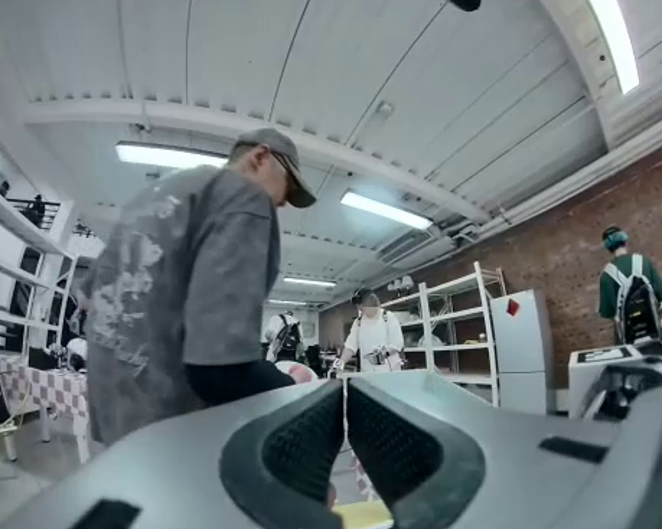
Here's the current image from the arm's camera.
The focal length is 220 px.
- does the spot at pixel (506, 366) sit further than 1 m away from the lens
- yes
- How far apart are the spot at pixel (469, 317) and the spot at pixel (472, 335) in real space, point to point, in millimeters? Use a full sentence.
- Taking depth into account, the spot at pixel (469, 317) and the spot at pixel (472, 335) are 301 mm apart.
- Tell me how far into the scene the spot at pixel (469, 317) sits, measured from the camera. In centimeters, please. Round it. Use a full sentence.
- Seen from the camera, the spot at pixel (469, 317) lies at a depth of 306 cm.
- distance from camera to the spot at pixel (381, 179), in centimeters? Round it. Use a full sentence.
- Along the camera's viewing axis, the spot at pixel (381, 179) is 218 cm out.
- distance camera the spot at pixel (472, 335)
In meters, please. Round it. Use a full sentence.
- The spot at pixel (472, 335) has a depth from the camera of 3.04 m.
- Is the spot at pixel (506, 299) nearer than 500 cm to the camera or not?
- yes
